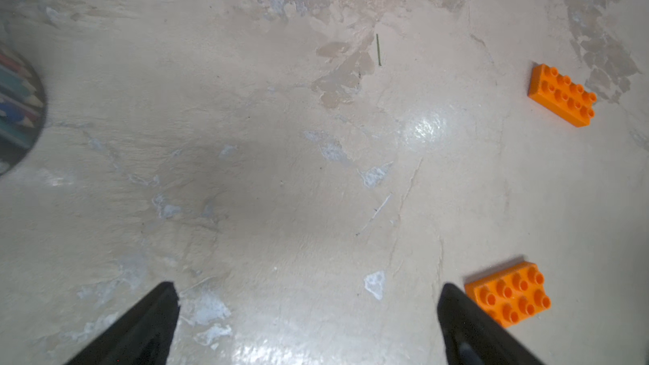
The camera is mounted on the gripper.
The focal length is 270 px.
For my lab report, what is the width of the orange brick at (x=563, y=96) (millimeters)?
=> 33 millimetres
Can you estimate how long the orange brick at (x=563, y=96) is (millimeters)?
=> 70 millimetres
